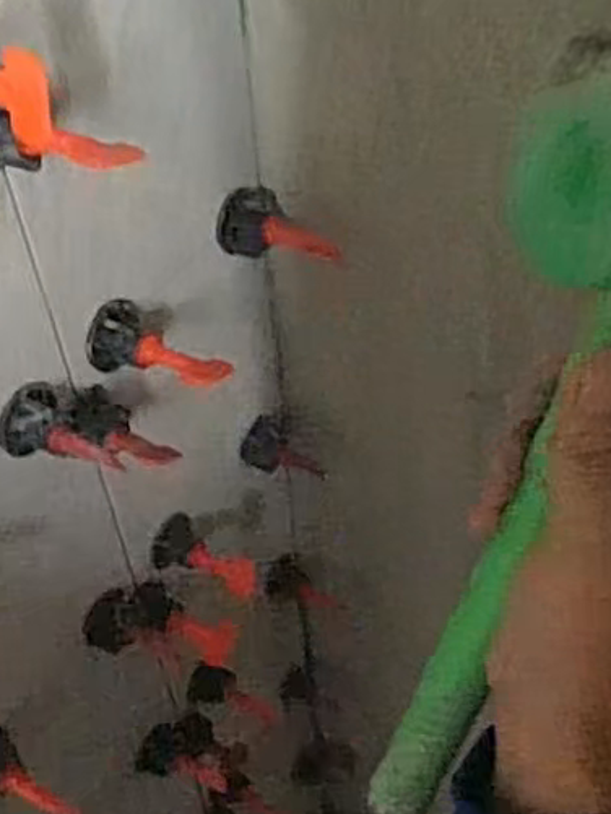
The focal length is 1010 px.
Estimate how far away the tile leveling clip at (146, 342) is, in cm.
43.3
